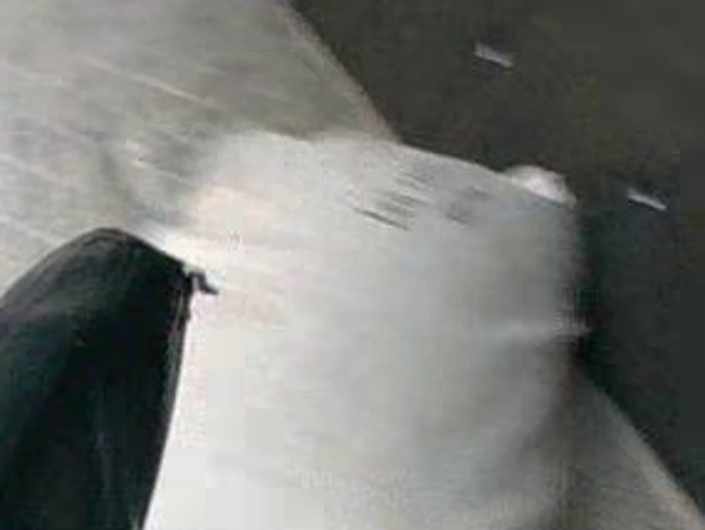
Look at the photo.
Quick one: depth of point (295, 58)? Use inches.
55.4 inches.
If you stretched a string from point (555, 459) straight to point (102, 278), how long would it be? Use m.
0.553 meters.
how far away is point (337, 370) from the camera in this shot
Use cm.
56.7 centimeters.
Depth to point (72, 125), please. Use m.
1.111 meters.
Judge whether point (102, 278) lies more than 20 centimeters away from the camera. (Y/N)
N.
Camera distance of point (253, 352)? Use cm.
56.9 centimeters.
